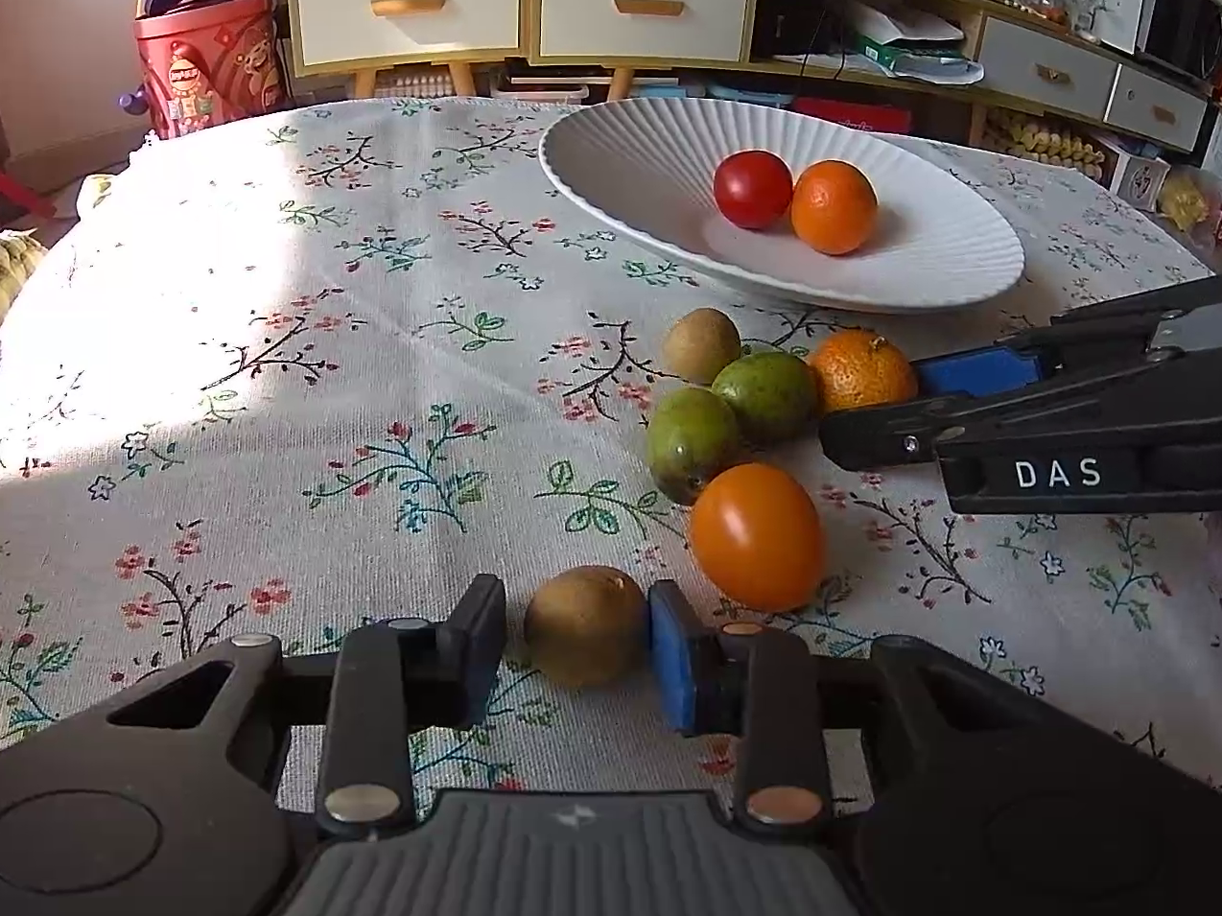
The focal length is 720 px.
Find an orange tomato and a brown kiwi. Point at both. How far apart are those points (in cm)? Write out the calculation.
Orange tomato: pixel (757, 535), depth ~ 15.7 cm
Brown kiwi: pixel (586, 623), depth ~ 13.8 cm
Gap in the image plane ~ 4.2 cm
Depth gap = 15.7 - 13.8 = 1.9 cm
Distance = sqrt(gap in the image plane**2 + depth gap**2) = sqrt(4.2**2 + 1.9**2) = 4.6 cm
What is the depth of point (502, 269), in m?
0.277
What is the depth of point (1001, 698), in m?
0.075
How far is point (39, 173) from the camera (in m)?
1.177
